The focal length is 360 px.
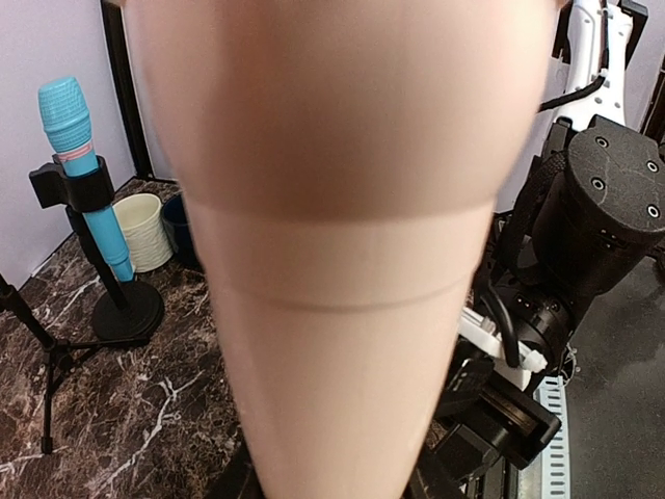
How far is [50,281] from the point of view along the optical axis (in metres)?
0.478

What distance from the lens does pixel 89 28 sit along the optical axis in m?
0.498

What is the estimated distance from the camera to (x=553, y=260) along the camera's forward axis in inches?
5.63

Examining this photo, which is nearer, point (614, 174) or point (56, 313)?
point (614, 174)

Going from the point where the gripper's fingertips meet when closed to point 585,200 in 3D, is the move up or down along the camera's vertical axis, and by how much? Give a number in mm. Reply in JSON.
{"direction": "up", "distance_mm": 73}

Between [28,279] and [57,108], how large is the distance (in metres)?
0.433

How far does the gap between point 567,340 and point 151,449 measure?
387 millimetres

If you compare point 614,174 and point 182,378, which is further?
point 182,378

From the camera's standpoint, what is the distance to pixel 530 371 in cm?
14.6

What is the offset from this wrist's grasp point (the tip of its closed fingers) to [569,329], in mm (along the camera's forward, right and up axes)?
(73, 137, 10)

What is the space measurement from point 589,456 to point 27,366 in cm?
72.7

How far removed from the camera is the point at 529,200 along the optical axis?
0.661ft

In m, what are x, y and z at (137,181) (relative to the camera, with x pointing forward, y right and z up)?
(0.728, -0.424, 0.158)

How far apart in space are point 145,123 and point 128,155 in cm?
8.6

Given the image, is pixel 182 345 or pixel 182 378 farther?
pixel 182 345

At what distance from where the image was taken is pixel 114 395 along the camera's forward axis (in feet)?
1.144

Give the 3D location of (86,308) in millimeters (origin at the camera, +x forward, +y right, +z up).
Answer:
(442, -350, -84)

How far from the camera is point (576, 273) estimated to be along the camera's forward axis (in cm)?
13.3

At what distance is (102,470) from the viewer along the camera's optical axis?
0.280 metres

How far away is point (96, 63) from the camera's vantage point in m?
0.549

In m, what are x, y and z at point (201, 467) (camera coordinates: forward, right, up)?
(0.073, -0.030, -0.053)

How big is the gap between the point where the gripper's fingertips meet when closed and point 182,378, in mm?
342

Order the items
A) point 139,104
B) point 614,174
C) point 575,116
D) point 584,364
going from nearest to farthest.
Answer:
1. point 614,174
2. point 575,116
3. point 584,364
4. point 139,104

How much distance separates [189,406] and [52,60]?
0.618m

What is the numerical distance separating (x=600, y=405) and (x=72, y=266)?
819 mm

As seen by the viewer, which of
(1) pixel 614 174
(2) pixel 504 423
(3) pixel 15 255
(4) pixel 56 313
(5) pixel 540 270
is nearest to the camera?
(1) pixel 614 174

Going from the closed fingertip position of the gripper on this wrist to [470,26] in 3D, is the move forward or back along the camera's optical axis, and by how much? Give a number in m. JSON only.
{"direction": "back", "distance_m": 0.065}
